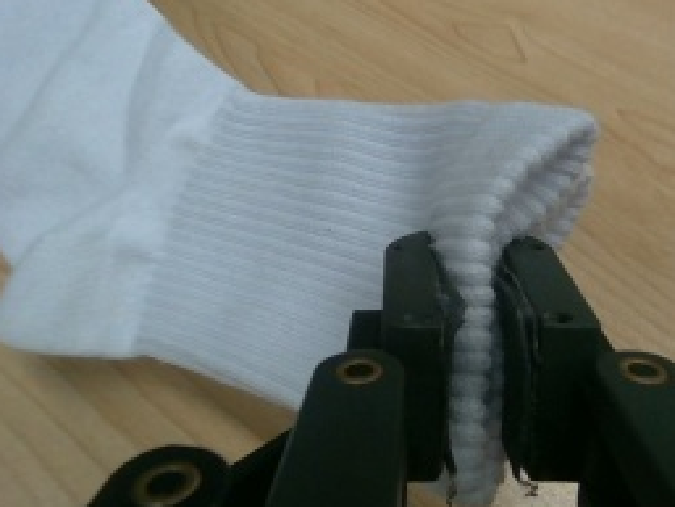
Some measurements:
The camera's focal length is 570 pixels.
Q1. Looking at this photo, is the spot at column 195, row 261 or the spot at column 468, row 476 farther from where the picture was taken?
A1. The spot at column 195, row 261.

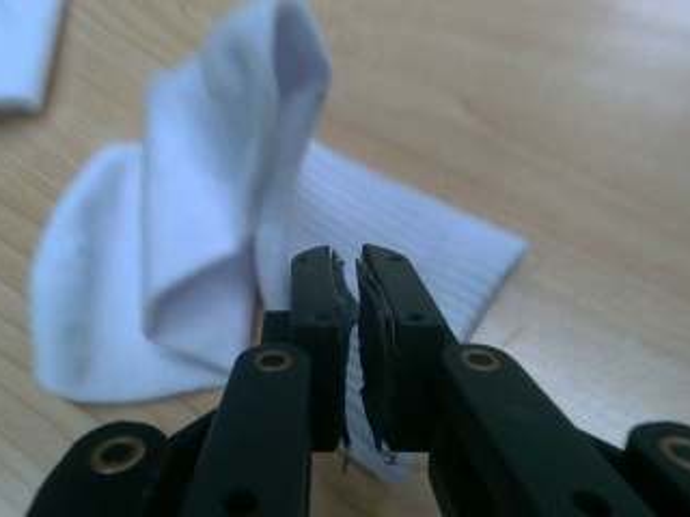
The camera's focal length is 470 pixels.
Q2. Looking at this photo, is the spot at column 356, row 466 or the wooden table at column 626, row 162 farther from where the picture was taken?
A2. The wooden table at column 626, row 162.

